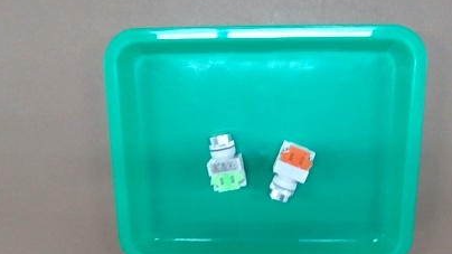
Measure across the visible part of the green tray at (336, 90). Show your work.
Actual size: about 33.1 cm
Edge pixels: (112, 147), (420, 147)
Size in the image = 420 - 112 = 308 px
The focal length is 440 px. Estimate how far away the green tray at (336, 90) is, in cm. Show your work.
Distance = focal length * actual size / size in the image = 440 * 33.1 / 308 = 47.3 cm
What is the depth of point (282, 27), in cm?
43.9
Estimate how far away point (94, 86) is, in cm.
48.3
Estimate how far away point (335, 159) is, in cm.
49.4
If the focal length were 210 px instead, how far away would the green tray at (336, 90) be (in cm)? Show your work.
Distance = focal length * actual size / size in the image = 210 * 33.1 / 308 = 22.6 cm
